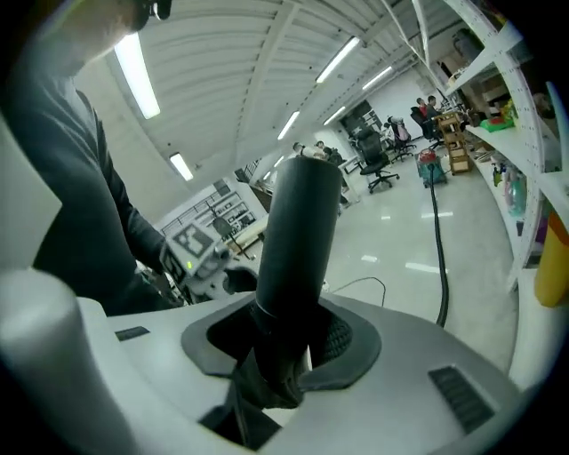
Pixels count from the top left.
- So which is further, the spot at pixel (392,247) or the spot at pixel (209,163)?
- The spot at pixel (209,163) lies farther out.
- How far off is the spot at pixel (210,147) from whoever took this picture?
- Somewhere near 282 centimeters.
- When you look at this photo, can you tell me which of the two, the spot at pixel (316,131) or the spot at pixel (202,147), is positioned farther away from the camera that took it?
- The spot at pixel (316,131) is further.
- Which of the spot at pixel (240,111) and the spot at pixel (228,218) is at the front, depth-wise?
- The spot at pixel (240,111) is nearer.
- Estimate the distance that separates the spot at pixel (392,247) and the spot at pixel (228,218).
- Best guess: 442 centimeters.
